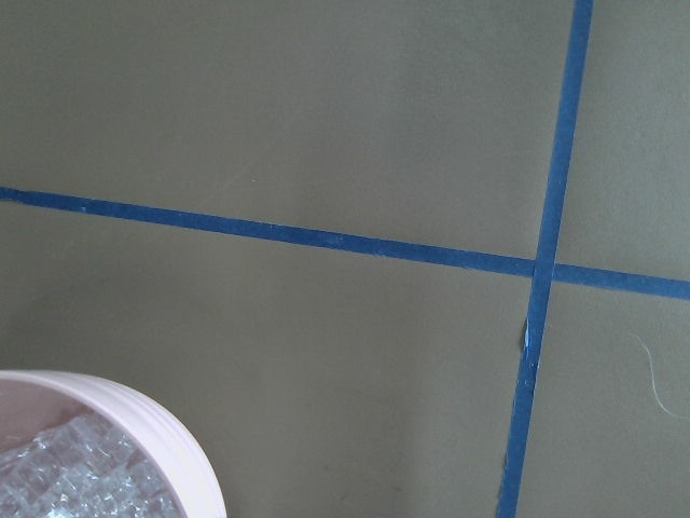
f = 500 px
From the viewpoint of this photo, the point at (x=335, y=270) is 30.1 centimeters away.
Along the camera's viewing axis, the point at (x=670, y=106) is 27.5 centimeters out.
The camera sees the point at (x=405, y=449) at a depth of 29.3 centimeters.
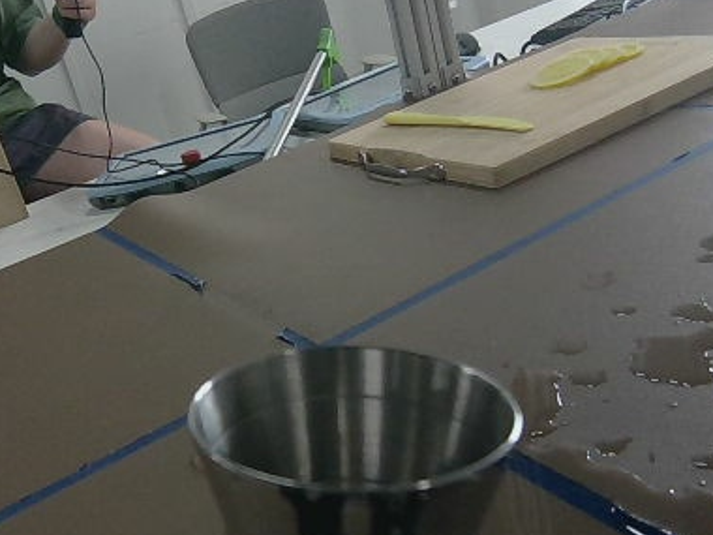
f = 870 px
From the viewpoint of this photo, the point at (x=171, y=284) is 62.0 centimeters away.
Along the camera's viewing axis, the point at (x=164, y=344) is 52.8 centimeters out.
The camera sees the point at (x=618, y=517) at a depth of 31.0 centimeters.
